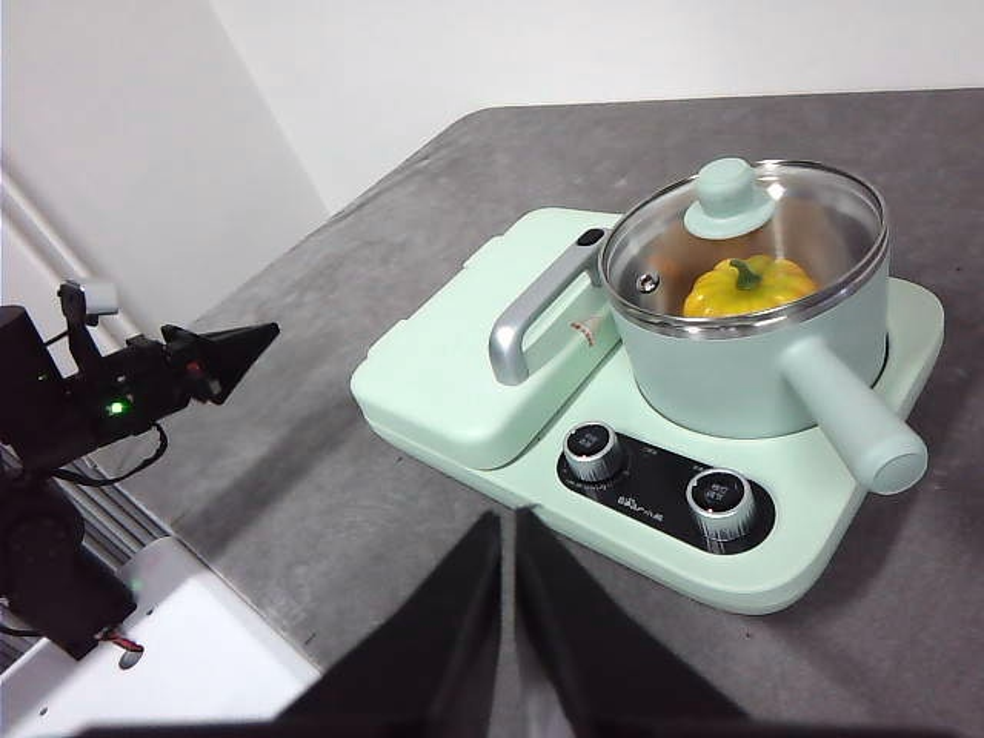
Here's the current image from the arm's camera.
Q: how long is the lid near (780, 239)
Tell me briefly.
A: About 0.154 m.
